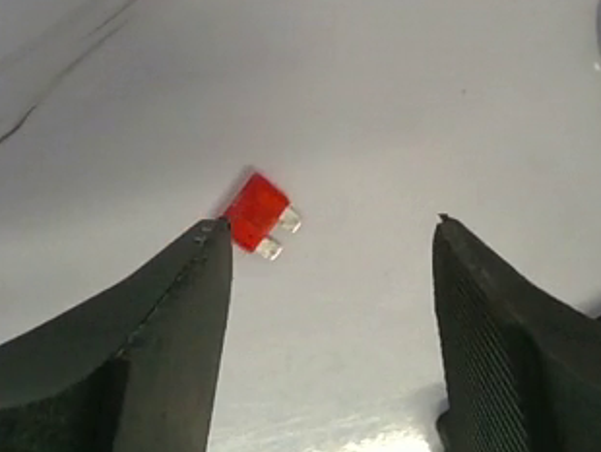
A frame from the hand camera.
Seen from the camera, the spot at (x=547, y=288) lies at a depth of 9.4 inches.
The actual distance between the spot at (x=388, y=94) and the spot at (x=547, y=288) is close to 3.2 inches.
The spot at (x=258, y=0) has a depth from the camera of 7.9 inches.
